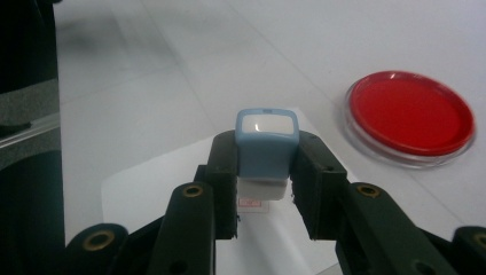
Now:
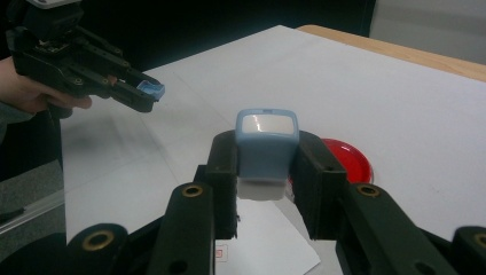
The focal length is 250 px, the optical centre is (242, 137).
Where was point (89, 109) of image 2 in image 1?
[91, 7]
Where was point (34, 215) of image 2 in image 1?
[41, 131]
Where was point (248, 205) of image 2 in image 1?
hidden
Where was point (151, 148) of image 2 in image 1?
[168, 61]
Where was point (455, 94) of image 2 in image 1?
out of view
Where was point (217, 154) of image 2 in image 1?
on the gripper
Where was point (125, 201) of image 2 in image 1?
[134, 121]
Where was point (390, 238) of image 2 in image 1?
on the gripper
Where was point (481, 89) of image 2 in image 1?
out of view
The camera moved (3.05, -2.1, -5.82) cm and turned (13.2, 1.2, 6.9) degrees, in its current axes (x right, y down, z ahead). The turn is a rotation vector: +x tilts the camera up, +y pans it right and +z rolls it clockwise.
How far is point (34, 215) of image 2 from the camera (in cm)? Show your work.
Match in image 1: (41, 131)
Lens distortion: small
Without the rotation = (41, 131) rotated by (-13.2, -1.2, -6.9) degrees = (30, 216)
Shift in x = 30 - 34 = -4 px, too small to triangulate
Estimated depth ≈ 113.9 cm
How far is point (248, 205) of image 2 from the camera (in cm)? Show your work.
Match in image 1: hidden, so can't triangulate
Estimated depth ≈ 22.5 cm
